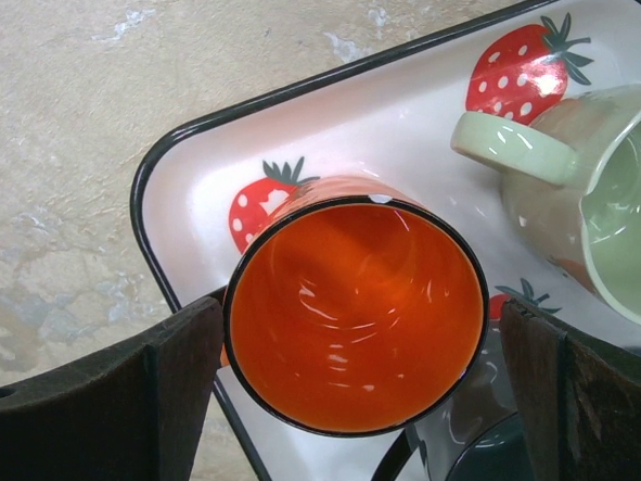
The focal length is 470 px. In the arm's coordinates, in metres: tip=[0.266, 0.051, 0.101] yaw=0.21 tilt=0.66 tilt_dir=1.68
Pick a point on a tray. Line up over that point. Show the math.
Tray: at (362, 119)
Going straight down, the gripper lands at: (350, 254)
Error right in the picture ≈ 0.008 m
Error up in the picture ≈ 0.061 m
Picture right, in the arm's axes = (cos(yaw), sin(yaw)) = (cos(0.21), sin(0.21)) = (0.978, 0.208)
Picture up, in the arm's axes = (-sin(yaw), cos(yaw)) = (-0.208, 0.978)
Move = error right * picture right + error up * picture up = 0.008 * (0.978, 0.208) + 0.061 * (-0.208, 0.978) = (-0.005, 0.061) m
Target = tip + move = (0.266, 0.051) + (-0.005, 0.061) = (0.261, 0.112) m
Length of the move = sqrt((-0.005)^2 + 0.061^2) = 0.061 m
Already lined up (within 0.02 m)? 0.061 >= 0.02, so no
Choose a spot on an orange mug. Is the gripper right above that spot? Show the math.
Orange mug: at (356, 299)
Going straight down, the gripper lands at: (350, 254)
Error right in the picture ≈ 0.003 m
Error up in the picture ≈ -0.020 m
Picture right, in the arm's axes = (cos(yaw), sin(yaw)) = (cos(0.21), sin(0.21)) = (0.978, 0.208)
Picture up, in the arm's axes = (-sin(yaw), cos(yaw)) = (-0.208, 0.978)
Move = error right * picture right + error up * picture up = 0.003 * (0.978, 0.208) + (-0.020) * (-0.208, 0.978) = (0.007, -0.019) m
Target = tip + move = (0.266, 0.051) + (0.007, -0.019) = (0.273, 0.032) m
Length of the move = sqrt(0.007^2 + (-0.019)^2) = 0.02025 m
Lined up (within 0.02 m)? 0.02025 >= 0.02, so no
